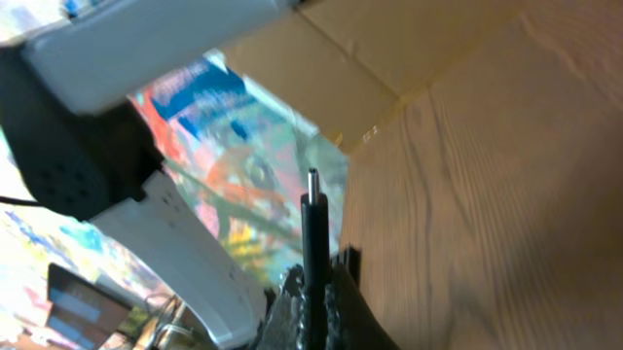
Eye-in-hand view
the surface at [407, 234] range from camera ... 0.475 meters.
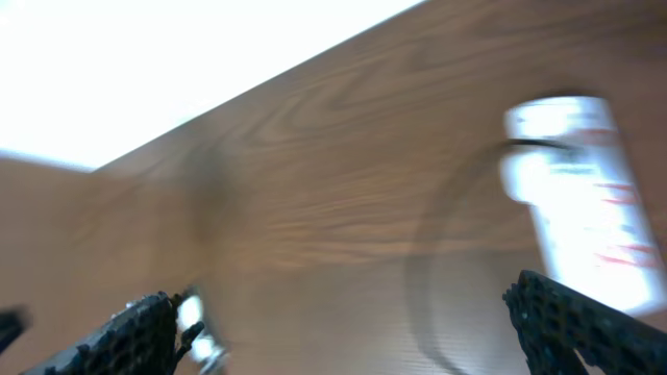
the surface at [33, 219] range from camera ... 0.922 meters.
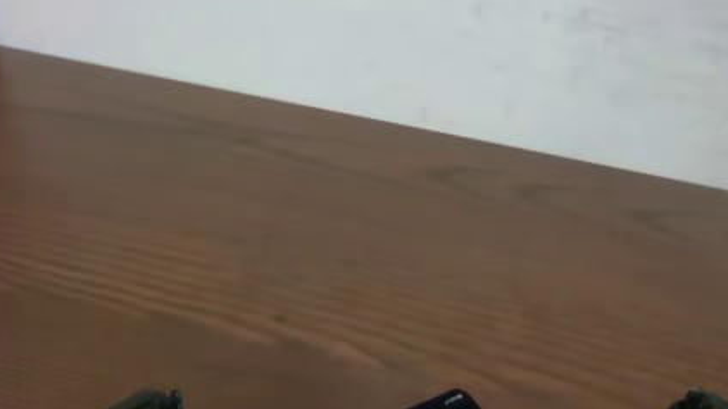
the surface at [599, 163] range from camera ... 0.596 meters.
